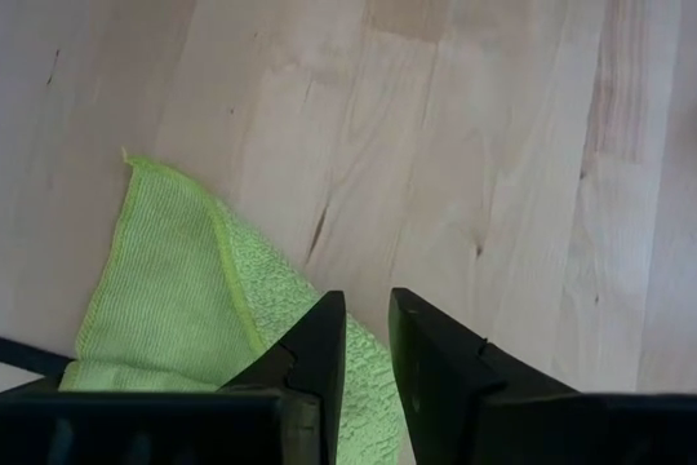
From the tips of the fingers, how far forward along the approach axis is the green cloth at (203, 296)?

roughly 9.2cm

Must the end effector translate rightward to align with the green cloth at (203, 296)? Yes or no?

no

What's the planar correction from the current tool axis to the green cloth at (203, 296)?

left by 7.0cm and down by 4.6cm

